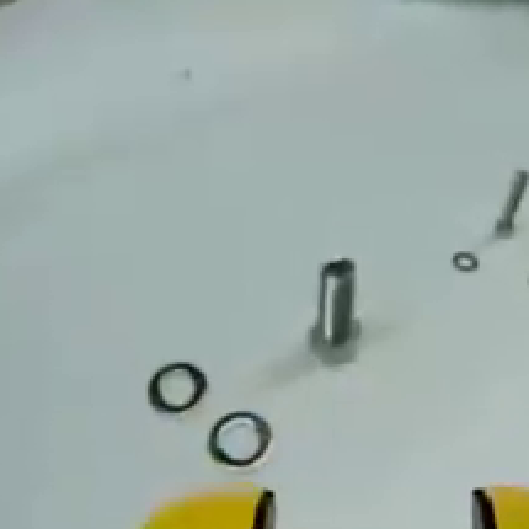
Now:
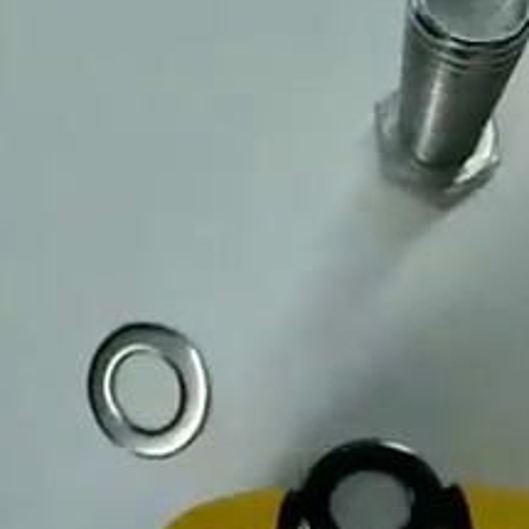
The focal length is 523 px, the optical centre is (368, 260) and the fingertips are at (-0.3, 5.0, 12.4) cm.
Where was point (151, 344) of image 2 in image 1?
[188, 372]
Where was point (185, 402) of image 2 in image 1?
[195, 399]
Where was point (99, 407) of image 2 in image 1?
[151, 389]
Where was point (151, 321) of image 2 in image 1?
[190, 363]
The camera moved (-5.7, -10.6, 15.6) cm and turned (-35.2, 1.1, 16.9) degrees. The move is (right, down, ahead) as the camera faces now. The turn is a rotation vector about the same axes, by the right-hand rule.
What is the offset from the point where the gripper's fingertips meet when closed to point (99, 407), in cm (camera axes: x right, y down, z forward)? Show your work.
Match in image 1: (151, 389)
Lens distortion: large, but it mostly cancels out here
Without the rotation = (151, 389) rotated by (35.2, -1.1, -16.9) degrees = (137, 123)
Disparity in y = 123 − 407 = -284 px
Pixels from centre = 123 − 260 = -137 px
Depth = (focal length × move down − pixels from centre × move ahead) ÷ disparity = (523 × (-10.6) − (-137) × 15.6) ÷ (-284) = (-5543.8 − (-2137.2)) ÷ (-284) = -3406.6 ÷ (-284) = 12.0 cm
Right of the camera ≈ -7.0 cm
Down from the camera ≈ 3.8 cm
From the fingertips = (right, down, depth) − fingertips = (-7.0, 3.8, 12.0) − (-0.3, 5.0, 12.4) = (-6.7, -1.2, -0.4) cm
Would the fingertips close on that exact spot? no
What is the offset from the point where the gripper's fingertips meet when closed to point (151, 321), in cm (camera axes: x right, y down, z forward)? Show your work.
Match in image 1: (190, 363)
Lens distortion: too large to triangulate
Depth by eye ≈ 13.3 cm
Right of the camera ≈ -5.9 cm
Down from the camera ≈ 1.6 cm
From the fingertips = (right, down, depth) − fingertips = (-5.9, 1.6, 13.3) − (-0.3, 5.0, 12.4) = (-5.6, -3.4, 0.9) cm
Would the fingertips close on that exact spot? no
